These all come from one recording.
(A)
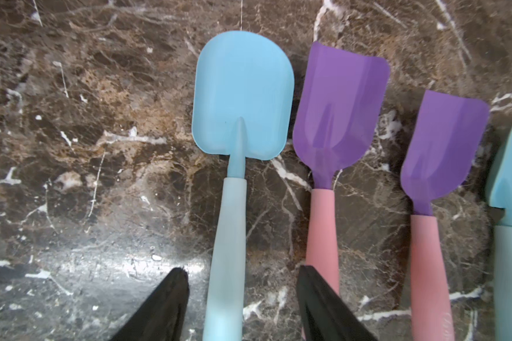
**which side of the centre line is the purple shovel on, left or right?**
Right

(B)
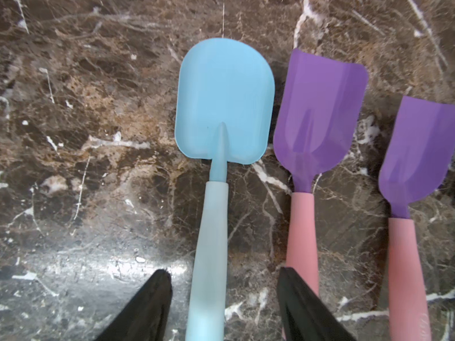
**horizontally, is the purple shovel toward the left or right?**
Right

